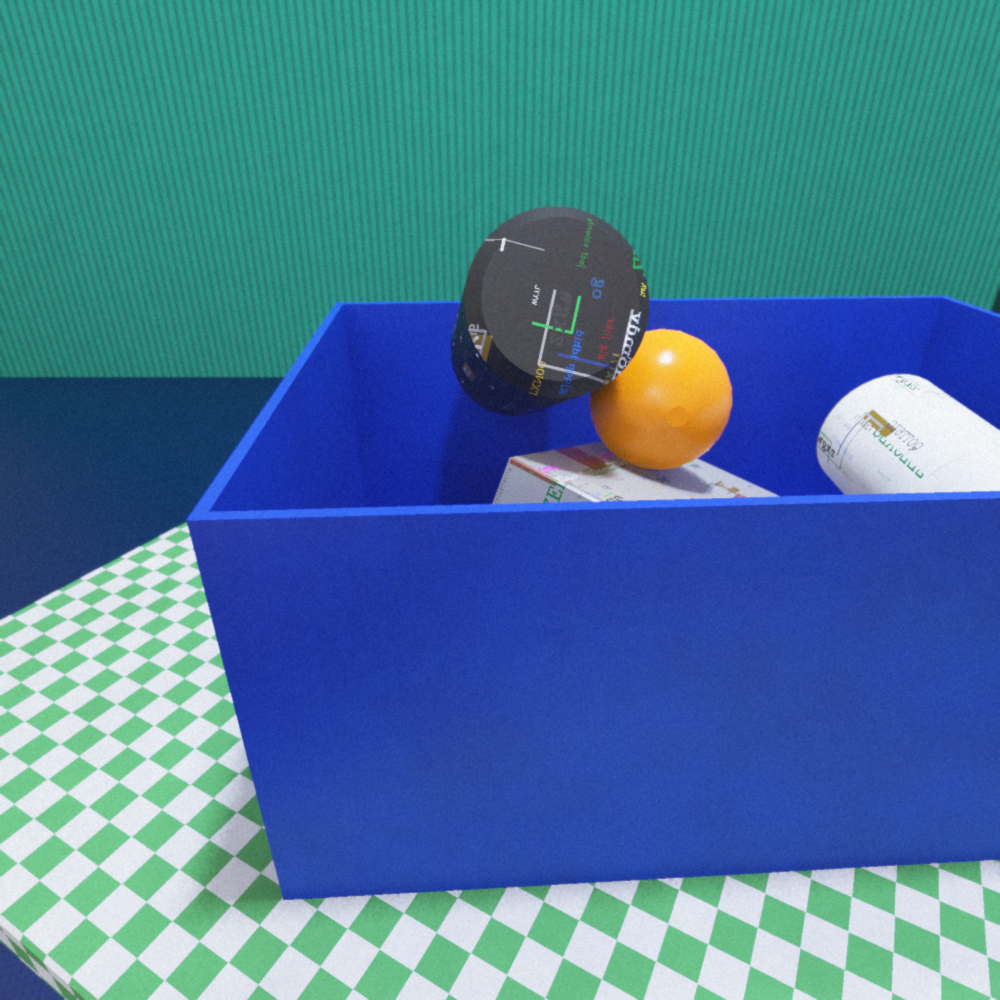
* **distance between the spot at pixel (425, 568) and the jar at (548, 311):** 5 inches
* **the jar at (548, 311) distance from lens:** 10 inches
* **the spot at pixel (233, 266) z distance from camera:** 118 inches
